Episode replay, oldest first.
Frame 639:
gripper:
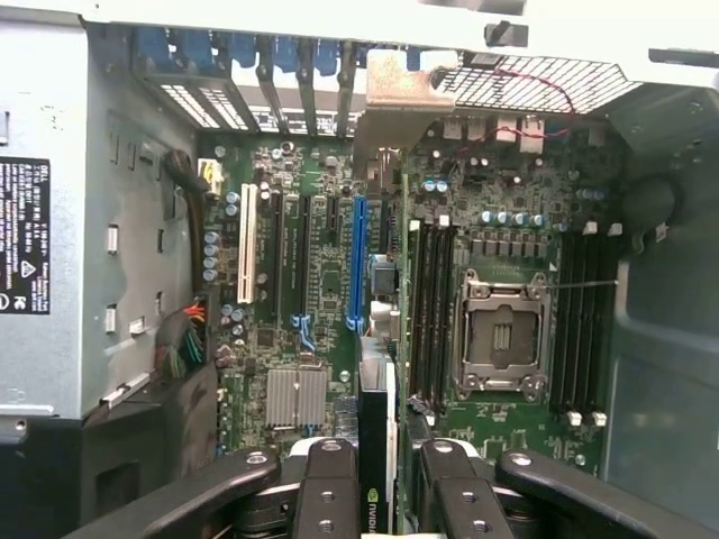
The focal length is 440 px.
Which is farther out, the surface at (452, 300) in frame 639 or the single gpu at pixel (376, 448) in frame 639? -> The surface at (452, 300) in frame 639
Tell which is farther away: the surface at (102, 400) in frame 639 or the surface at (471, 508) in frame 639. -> The surface at (102, 400) in frame 639
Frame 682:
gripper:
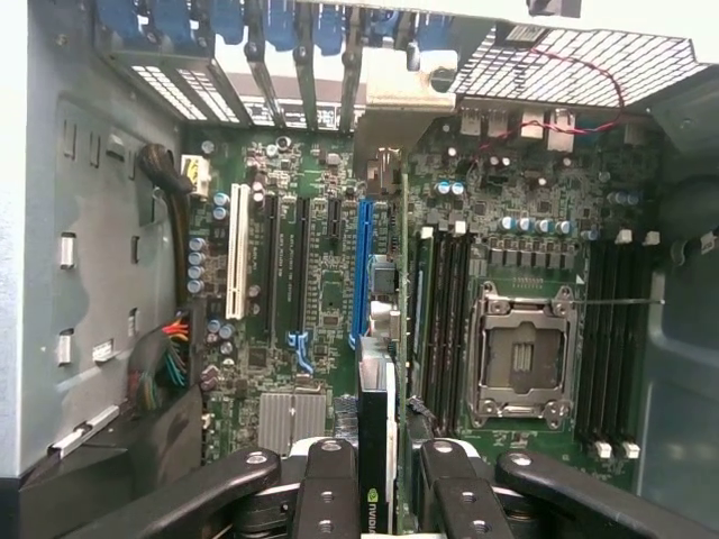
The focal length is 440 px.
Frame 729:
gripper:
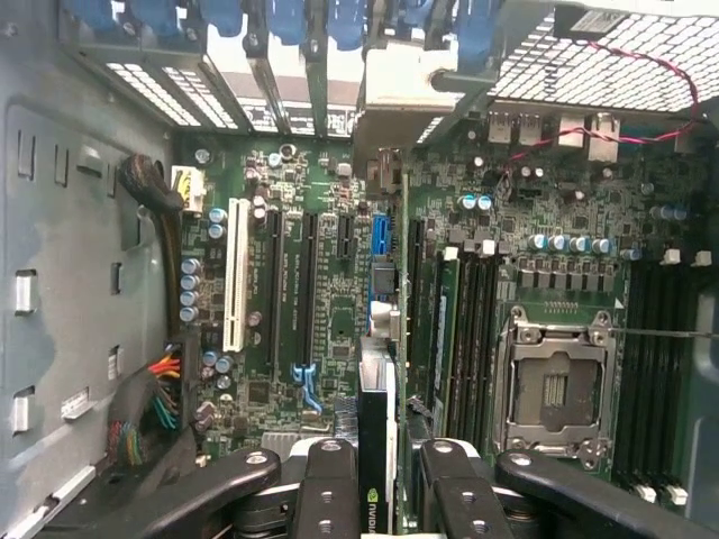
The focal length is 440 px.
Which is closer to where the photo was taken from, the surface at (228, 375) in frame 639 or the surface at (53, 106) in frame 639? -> The surface at (53, 106) in frame 639
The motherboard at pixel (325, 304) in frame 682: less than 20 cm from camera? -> No
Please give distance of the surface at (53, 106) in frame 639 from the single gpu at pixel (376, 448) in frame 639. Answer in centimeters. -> 18.4 cm
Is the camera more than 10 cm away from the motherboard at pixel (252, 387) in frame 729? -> Yes
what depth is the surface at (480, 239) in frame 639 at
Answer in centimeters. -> 33.8 cm
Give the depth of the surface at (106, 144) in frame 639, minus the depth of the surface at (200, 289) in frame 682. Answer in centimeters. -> -8.8 cm
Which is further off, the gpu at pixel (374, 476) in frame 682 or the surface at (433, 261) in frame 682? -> The surface at (433, 261) in frame 682
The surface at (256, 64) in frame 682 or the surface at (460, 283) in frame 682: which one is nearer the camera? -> The surface at (256, 64) in frame 682
